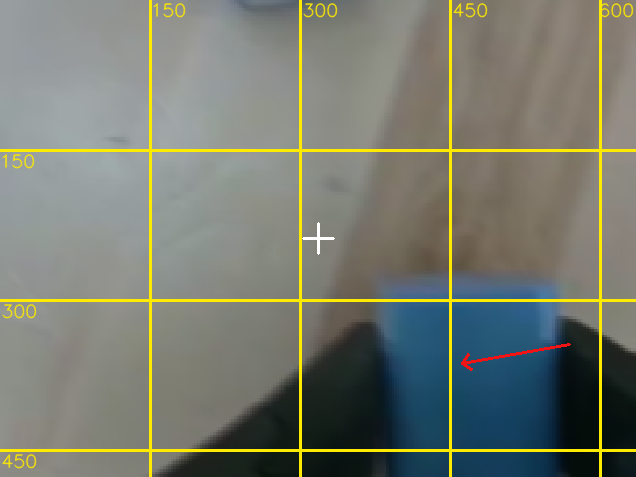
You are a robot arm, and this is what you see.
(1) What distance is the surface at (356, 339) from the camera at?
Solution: approximately 97mm
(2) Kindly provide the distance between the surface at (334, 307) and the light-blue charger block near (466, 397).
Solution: approximately 48mm
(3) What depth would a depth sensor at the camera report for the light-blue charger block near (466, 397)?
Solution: approximately 92mm
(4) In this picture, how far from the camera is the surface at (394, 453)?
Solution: approximately 94mm
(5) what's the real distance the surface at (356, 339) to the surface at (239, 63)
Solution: approximately 67mm
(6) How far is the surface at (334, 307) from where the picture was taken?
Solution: approximately 136mm
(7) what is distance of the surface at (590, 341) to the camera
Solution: approximately 91mm
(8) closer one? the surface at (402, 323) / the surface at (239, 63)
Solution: the surface at (402, 323)
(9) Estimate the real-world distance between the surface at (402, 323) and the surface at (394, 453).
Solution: approximately 19mm
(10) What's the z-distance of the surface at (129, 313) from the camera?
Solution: approximately 135mm
